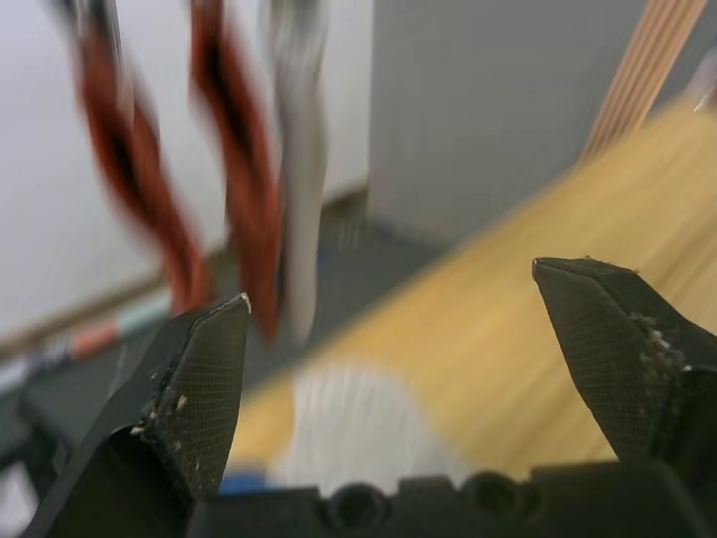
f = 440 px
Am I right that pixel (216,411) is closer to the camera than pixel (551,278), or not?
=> yes
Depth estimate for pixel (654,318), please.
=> around 6.9 cm
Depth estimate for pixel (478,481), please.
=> around 5.9 cm
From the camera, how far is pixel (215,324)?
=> around 8.6 cm
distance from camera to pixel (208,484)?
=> around 7.2 cm
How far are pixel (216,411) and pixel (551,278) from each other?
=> around 7.6 cm
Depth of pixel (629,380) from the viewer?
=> around 7.2 cm
